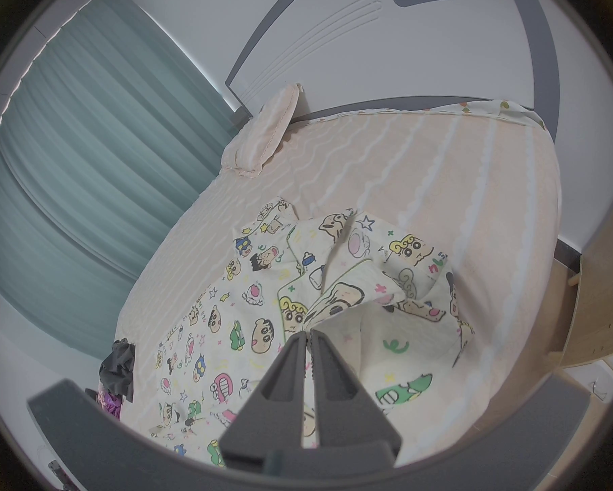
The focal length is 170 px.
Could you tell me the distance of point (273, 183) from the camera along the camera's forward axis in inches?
18.59

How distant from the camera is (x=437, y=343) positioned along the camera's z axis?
10.5cm

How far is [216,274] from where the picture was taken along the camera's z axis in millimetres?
376

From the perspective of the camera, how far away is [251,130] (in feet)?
2.059

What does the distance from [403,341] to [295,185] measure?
0.368 metres

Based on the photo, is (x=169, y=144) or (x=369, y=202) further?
(x=169, y=144)

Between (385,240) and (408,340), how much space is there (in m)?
0.121

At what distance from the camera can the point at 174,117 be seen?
3.185 feet

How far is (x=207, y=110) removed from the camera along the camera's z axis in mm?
1106

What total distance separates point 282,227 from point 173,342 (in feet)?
1.280

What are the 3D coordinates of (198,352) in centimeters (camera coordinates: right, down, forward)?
(-20.6, 20.5, 27.1)

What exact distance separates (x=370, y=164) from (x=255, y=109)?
1059mm

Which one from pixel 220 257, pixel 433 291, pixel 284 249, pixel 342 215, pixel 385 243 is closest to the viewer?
pixel 433 291

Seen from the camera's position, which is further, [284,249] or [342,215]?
[284,249]

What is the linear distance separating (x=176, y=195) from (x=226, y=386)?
1.550m

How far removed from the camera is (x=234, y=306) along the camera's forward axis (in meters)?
0.274

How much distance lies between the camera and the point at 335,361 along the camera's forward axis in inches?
2.58

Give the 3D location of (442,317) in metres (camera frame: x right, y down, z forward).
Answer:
(0.100, 0.053, 0.104)

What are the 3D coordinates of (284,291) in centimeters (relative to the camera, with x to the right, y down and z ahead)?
(-2.7, 5.7, 21.4)

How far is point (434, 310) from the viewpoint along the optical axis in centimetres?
10.9

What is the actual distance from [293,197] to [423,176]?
0.255 metres

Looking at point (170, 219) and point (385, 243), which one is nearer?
point (385, 243)

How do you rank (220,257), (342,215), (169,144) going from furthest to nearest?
(169,144) > (220,257) > (342,215)
